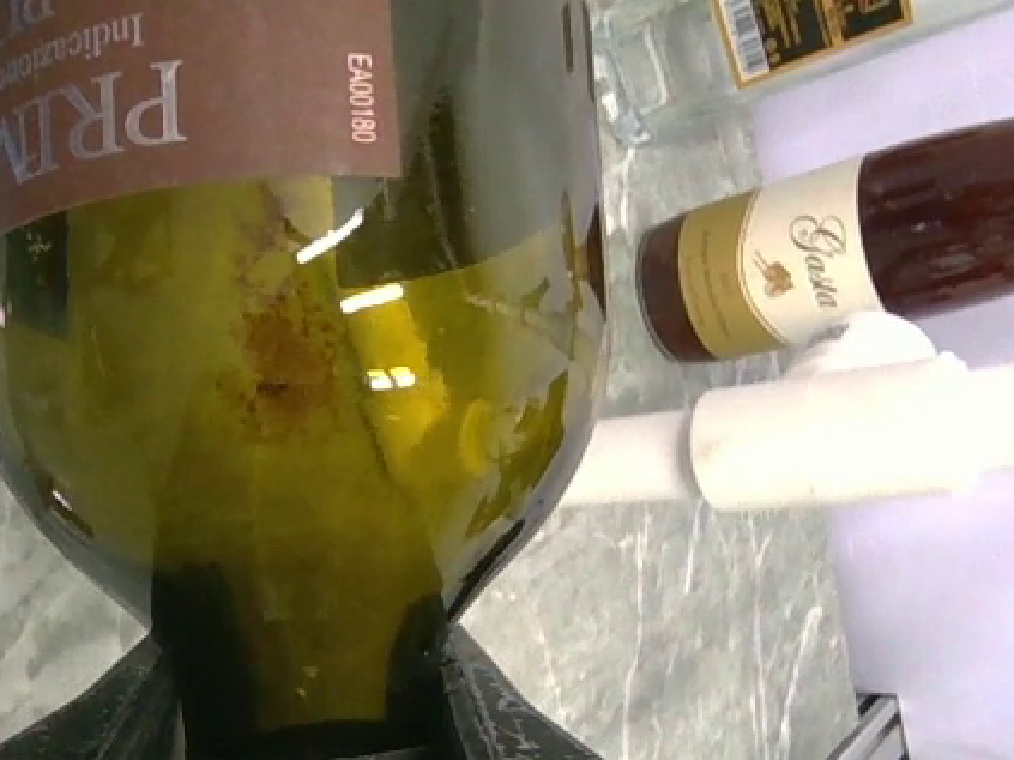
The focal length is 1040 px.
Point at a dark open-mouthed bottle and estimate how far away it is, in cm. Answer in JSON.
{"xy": [281, 176], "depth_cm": 9.1}
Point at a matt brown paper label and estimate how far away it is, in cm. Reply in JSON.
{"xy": [169, 61], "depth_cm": 9.0}
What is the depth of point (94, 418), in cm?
9.9
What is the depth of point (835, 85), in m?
0.637
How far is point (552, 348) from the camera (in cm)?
10.9
